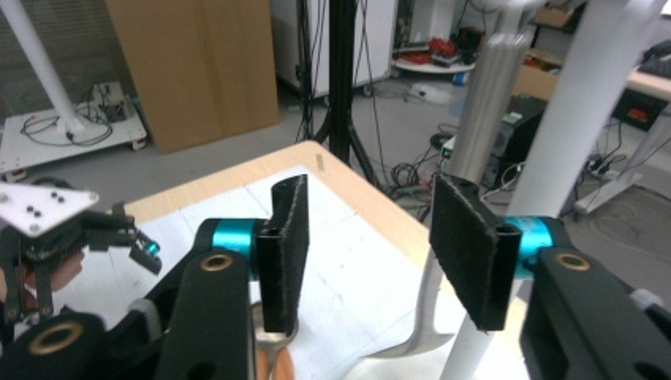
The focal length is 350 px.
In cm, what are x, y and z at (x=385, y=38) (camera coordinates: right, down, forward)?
(35.9, -109.6, 250.0)

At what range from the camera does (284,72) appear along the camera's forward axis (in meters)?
2.467

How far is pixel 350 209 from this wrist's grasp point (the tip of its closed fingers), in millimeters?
525

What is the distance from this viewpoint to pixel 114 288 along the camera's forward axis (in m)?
0.499

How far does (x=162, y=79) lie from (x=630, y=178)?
2.357m

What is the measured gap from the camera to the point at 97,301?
18.98 inches

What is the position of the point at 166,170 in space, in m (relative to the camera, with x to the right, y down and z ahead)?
(-0.888, -0.099, 1.800)

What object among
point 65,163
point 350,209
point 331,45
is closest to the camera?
point 350,209

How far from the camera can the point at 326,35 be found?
190.4 centimetres

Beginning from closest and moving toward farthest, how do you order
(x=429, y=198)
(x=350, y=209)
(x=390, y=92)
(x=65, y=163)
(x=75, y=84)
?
(x=350, y=209), (x=429, y=198), (x=65, y=163), (x=75, y=84), (x=390, y=92)

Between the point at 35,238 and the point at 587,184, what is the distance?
2158 millimetres

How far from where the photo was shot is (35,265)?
321 mm

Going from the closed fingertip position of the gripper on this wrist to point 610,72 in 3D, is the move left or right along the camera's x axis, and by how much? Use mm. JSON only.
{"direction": "right", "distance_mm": 78}

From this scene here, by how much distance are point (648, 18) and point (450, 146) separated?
175.2 centimetres

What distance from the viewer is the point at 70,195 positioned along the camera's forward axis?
1.024 feet

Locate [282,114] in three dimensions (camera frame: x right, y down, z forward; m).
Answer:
(-0.361, -0.500, 2.316)

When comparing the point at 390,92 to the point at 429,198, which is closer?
the point at 429,198

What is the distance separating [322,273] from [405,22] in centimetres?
302.1

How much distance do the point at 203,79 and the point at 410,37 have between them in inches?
79.40

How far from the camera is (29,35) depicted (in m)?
1.611

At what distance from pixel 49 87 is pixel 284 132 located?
4.044 feet

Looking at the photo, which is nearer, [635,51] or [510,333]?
[635,51]

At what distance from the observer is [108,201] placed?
63.02 inches

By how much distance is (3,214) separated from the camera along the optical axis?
0.279 meters

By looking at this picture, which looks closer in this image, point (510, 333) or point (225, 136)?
point (510, 333)

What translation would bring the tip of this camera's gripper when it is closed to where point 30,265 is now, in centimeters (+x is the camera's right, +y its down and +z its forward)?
(-30.1, 6.6, 21.4)

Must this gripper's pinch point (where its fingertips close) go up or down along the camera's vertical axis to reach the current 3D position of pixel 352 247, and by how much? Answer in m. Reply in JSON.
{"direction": "down", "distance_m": 0.090}
